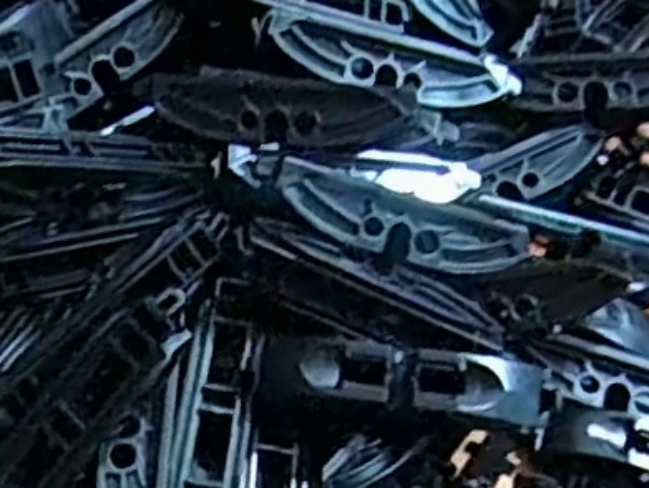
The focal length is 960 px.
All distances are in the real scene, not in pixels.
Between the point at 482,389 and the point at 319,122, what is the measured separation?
3.49 inches

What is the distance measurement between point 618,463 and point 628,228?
0.262 ft

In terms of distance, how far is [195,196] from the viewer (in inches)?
10.88

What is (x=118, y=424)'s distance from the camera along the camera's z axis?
246 millimetres

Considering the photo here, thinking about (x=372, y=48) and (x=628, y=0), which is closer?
(x=372, y=48)

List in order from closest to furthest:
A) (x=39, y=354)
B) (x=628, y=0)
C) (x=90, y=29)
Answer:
(x=39, y=354), (x=90, y=29), (x=628, y=0)

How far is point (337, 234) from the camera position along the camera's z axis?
0.27 meters

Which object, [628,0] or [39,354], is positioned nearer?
[39,354]

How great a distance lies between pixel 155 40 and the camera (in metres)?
0.30

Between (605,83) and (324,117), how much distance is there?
0.10 m

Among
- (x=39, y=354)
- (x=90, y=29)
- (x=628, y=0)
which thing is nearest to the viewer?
(x=39, y=354)

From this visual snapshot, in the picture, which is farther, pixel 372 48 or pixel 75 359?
pixel 372 48

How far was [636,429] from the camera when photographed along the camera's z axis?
274 mm

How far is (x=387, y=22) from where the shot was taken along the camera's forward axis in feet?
1.00

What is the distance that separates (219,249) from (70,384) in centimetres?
5.5

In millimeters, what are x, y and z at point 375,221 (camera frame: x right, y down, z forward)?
(14, -6, 270)

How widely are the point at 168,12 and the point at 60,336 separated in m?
0.11

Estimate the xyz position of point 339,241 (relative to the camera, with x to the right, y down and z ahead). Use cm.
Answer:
(0.4, -0.1, 26.7)

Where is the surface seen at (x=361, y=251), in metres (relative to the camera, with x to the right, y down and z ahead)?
(0.010, 0.002, 0.268)

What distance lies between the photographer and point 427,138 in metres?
0.29

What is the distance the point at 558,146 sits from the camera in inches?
12.45

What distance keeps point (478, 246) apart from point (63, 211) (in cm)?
11.6

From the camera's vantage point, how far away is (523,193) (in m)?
0.31
